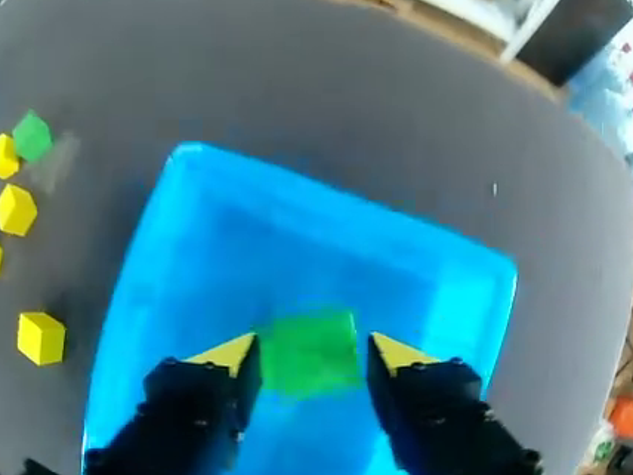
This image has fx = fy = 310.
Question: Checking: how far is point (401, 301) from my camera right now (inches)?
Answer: 7.3 in.

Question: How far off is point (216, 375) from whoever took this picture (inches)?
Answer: 3.3 in.

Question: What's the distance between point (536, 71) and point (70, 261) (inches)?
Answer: 67.4 in.

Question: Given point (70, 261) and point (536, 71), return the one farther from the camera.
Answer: Point (536, 71).

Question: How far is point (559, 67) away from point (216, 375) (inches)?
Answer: 65.4 in.

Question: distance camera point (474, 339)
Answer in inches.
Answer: 5.2 in.

